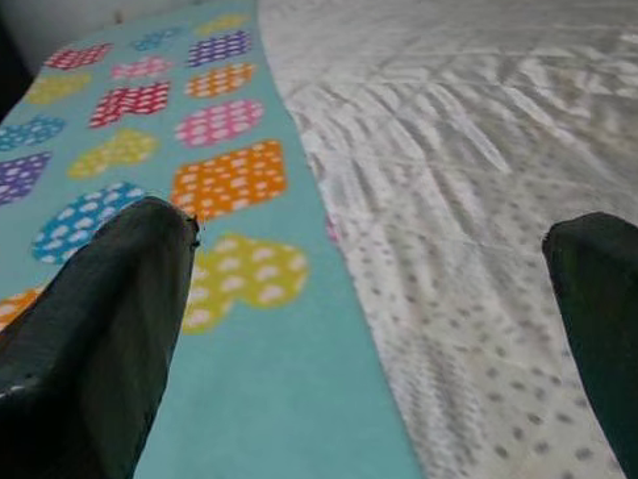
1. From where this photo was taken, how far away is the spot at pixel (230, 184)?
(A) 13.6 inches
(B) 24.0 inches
B
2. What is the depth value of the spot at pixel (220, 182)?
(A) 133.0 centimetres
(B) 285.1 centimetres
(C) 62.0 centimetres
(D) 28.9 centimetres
C
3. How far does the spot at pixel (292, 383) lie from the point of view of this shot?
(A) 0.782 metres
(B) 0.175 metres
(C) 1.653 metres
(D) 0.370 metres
D
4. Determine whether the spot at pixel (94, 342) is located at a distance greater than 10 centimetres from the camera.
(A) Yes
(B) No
B
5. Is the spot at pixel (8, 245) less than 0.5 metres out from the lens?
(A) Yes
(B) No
B
